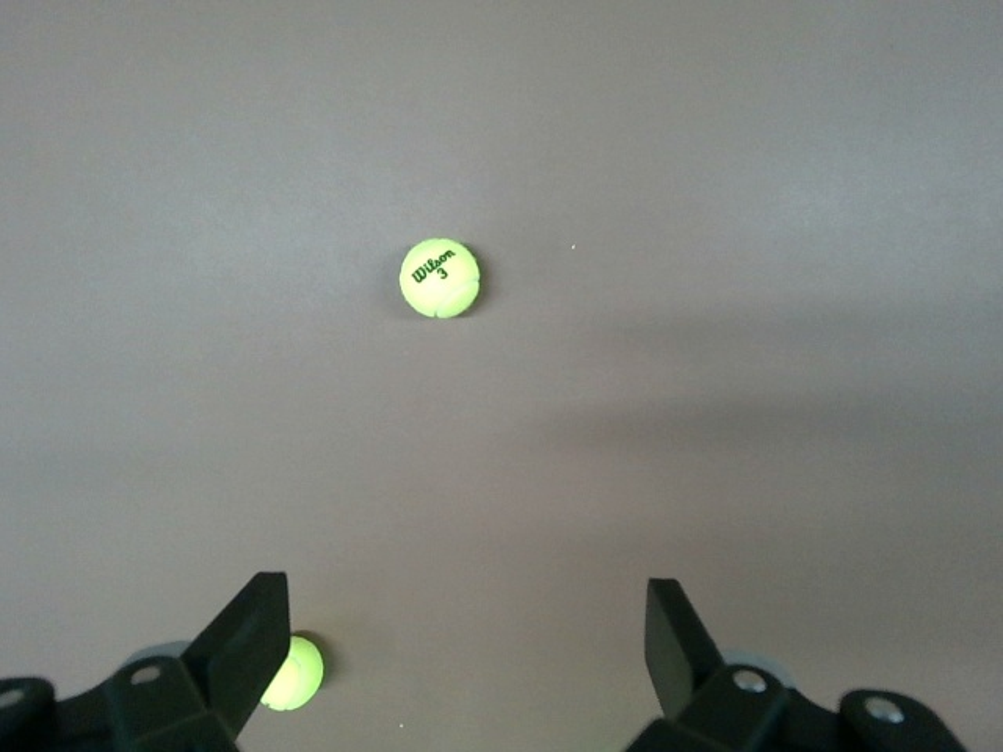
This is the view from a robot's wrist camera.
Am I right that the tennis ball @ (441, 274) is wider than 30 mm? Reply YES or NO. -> YES
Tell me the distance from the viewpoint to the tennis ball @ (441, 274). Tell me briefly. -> It's roughly 502 mm from the lens.
